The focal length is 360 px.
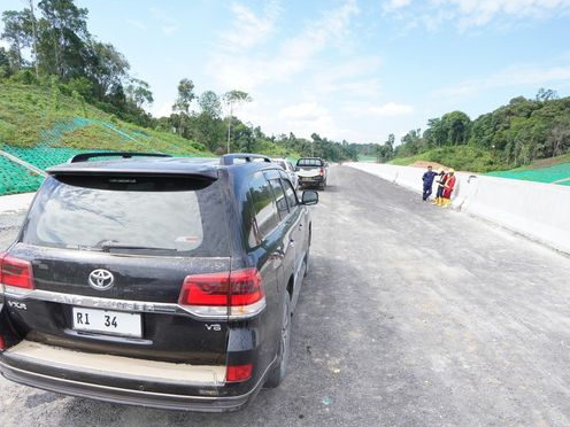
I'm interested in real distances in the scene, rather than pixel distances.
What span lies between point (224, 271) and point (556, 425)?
106 inches

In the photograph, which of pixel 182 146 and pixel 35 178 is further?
pixel 182 146

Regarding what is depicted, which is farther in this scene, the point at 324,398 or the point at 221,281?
the point at 324,398

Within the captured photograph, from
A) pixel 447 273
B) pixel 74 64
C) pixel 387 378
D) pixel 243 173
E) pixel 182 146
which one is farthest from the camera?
pixel 74 64

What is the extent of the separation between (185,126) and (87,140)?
2027 inches

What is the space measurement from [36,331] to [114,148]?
2519 centimetres

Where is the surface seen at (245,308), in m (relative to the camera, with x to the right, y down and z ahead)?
(-0.23, 0.54, 2.06)

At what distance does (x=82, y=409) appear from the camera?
256cm

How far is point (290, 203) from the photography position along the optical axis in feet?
13.8

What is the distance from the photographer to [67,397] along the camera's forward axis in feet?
8.91

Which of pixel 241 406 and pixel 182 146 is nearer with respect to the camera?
pixel 241 406

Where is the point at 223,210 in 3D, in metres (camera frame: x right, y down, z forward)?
(-0.37, -0.02, 2.16)

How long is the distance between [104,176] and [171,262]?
79cm

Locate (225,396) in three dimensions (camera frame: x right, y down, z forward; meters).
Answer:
(-0.34, 1.05, 2.05)

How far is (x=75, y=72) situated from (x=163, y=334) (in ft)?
246

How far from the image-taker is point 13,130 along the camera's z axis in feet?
57.9

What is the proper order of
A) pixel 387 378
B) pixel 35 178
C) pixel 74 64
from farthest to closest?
pixel 74 64 > pixel 35 178 > pixel 387 378

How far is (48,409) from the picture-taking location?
2551 mm

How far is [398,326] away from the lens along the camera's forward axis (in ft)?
13.5

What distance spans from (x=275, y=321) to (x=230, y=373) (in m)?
0.54

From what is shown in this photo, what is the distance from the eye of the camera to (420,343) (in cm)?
376

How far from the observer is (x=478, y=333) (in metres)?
4.04

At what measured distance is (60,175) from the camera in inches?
95.0
